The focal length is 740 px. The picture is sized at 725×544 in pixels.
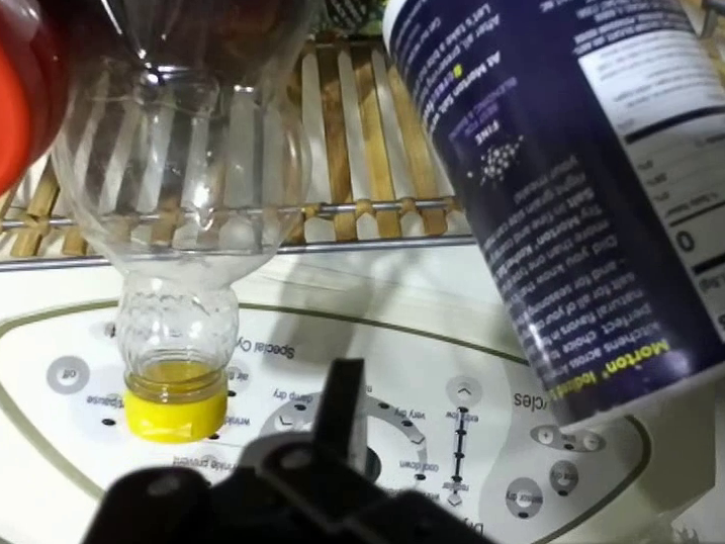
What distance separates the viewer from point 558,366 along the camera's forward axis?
194mm

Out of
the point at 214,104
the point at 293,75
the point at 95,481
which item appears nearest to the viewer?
the point at 214,104

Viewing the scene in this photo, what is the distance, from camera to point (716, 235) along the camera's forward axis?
0.564 feet

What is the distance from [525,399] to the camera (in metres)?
0.419

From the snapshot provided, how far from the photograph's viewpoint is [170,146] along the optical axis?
240 mm

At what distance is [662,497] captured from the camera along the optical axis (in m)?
0.420

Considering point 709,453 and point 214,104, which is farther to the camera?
point 709,453

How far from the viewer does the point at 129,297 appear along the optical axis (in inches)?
10.40

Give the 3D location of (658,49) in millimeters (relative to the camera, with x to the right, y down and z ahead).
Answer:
(76, -57, 185)

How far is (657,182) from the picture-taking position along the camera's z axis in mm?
176

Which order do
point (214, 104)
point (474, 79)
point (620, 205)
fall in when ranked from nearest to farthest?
point (620, 205)
point (474, 79)
point (214, 104)

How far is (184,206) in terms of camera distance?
0.827ft

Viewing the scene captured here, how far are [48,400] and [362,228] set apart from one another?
18.6 centimetres

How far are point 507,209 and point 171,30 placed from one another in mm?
104

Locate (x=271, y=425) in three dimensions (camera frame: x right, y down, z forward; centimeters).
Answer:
(-4.6, 7.8, 38.2)

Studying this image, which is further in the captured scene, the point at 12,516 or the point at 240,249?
the point at 12,516

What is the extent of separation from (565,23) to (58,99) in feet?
0.447

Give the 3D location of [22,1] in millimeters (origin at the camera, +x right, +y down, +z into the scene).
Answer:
(-86, -69, 200)

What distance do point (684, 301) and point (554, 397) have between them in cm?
4.8

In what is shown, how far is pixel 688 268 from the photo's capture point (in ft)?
0.562

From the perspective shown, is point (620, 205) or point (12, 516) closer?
point (620, 205)

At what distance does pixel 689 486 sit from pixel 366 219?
28.4cm

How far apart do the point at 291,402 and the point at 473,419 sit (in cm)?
10.2
